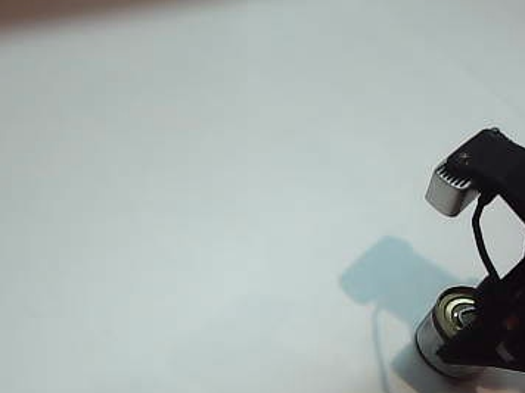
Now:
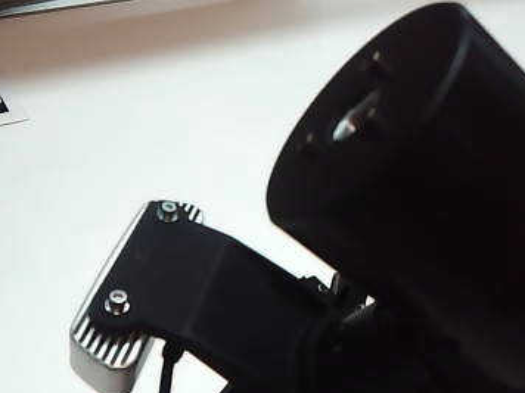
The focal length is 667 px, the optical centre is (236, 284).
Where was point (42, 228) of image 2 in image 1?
out of view
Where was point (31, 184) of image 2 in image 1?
out of view
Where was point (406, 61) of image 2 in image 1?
moved
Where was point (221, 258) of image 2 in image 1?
moved
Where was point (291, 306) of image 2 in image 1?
moved
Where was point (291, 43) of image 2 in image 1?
[215, 10]
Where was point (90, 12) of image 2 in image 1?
out of view
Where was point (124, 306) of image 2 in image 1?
moved
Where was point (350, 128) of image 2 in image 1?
moved
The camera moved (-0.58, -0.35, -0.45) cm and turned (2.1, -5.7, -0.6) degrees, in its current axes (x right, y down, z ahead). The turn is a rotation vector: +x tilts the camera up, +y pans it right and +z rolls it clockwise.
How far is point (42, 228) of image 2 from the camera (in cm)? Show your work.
Match in image 1: out of view, so can't triangulate
Depth by eye ≈ 49.0 cm
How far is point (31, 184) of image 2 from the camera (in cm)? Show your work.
Match in image 1: out of view, so can't triangulate
Depth by eye ≈ 51.8 cm
